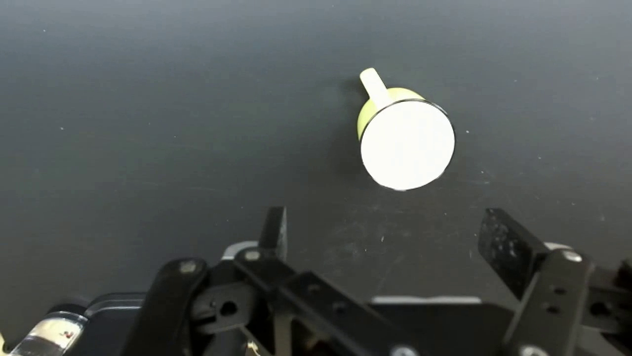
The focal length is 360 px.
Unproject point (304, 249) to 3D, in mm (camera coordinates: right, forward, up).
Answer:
(-19, 520, -101)

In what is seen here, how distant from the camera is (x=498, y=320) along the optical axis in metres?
0.090

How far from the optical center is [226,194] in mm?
483

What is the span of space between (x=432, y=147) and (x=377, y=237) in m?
0.188

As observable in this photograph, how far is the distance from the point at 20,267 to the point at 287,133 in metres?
0.459

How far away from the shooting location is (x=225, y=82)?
421 mm

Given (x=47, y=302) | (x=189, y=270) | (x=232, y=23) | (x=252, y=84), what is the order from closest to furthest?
(x=189, y=270)
(x=232, y=23)
(x=252, y=84)
(x=47, y=302)

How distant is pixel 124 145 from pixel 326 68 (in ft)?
0.884

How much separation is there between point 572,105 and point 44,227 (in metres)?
0.706

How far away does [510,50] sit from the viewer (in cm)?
40.1

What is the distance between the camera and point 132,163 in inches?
18.36

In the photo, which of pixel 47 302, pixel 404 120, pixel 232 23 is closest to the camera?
pixel 404 120

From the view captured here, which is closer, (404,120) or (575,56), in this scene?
(404,120)

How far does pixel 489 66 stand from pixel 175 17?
351 mm

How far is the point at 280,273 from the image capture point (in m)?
0.104

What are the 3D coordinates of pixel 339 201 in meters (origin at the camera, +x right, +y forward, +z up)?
(0.029, 0.486, -0.030)

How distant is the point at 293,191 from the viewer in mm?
480

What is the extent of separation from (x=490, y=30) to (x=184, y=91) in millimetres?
350

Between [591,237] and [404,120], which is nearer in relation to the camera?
[404,120]

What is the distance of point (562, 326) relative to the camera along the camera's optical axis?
79mm

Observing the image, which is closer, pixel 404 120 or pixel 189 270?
pixel 189 270

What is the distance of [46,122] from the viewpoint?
0.444 metres

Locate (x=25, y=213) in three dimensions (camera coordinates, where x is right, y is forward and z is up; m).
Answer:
(-0.404, 0.501, -0.046)
